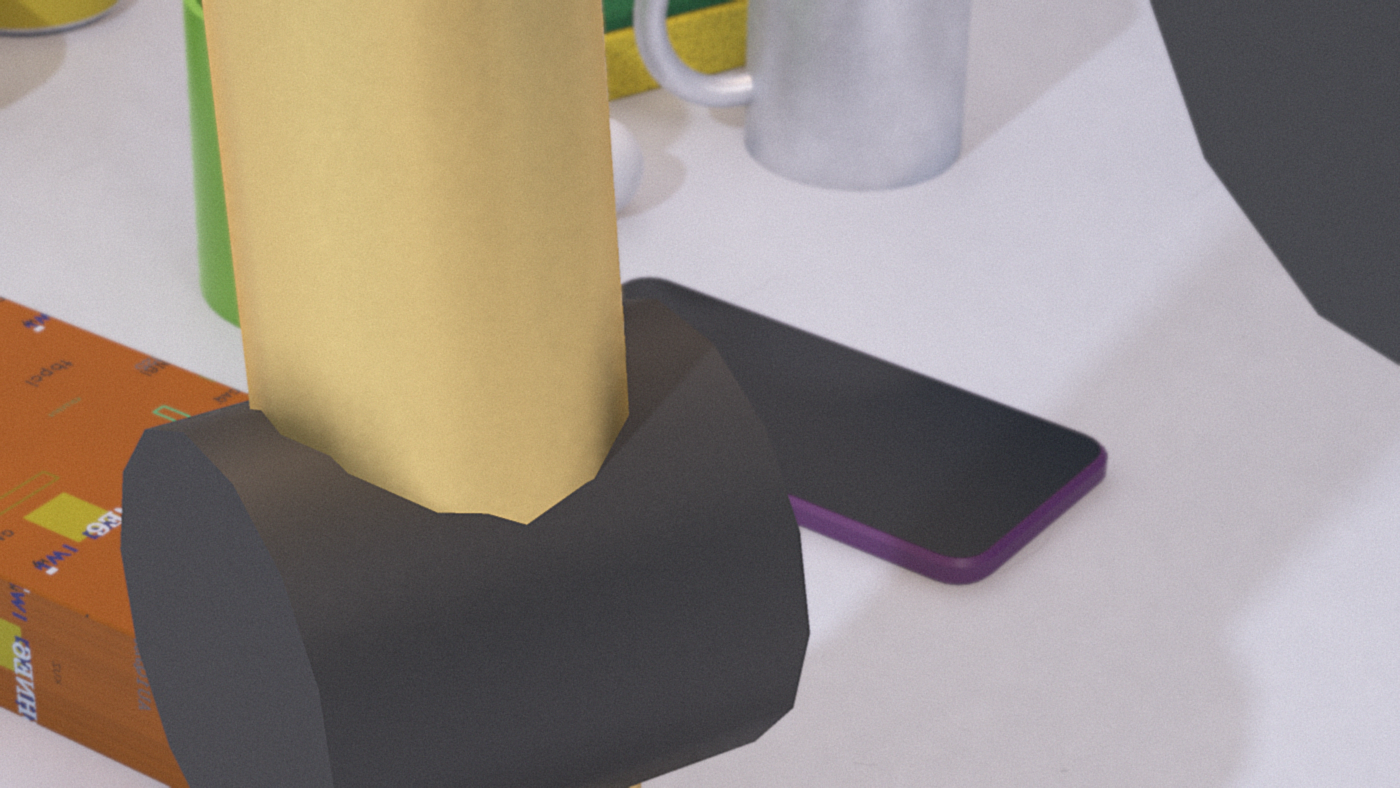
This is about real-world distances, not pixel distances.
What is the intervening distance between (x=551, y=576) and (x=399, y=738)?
38 mm

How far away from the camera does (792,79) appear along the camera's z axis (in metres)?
1.022

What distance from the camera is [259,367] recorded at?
57.8 centimetres

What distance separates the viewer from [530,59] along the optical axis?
54.6 cm

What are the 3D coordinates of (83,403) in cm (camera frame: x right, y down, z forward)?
(-15.5, 0.2, 83.7)

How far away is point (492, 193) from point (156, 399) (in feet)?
1.015

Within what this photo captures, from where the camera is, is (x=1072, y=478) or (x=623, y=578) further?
(x=1072, y=478)

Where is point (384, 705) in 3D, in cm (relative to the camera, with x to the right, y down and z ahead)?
(-5.3, 5.2, 56.0)

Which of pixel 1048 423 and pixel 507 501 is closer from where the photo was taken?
pixel 507 501

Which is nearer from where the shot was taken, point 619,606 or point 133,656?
point 619,606

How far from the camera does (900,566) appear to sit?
853 mm

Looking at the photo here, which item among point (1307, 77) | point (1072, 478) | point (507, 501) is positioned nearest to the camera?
point (1307, 77)

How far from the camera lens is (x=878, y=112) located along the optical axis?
3.348 feet

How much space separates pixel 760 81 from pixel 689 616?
0.467 metres

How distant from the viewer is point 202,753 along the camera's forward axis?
0.613m

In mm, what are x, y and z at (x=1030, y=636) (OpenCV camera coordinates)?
(82, 60, 829)

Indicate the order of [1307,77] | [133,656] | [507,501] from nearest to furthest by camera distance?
[1307,77] → [507,501] → [133,656]

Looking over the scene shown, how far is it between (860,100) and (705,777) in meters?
0.304

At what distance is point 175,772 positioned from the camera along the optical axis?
0.764m

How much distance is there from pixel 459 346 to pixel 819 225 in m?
0.464

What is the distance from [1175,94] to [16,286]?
384 mm

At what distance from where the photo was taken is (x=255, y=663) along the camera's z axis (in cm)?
57.5

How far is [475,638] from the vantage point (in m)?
0.566
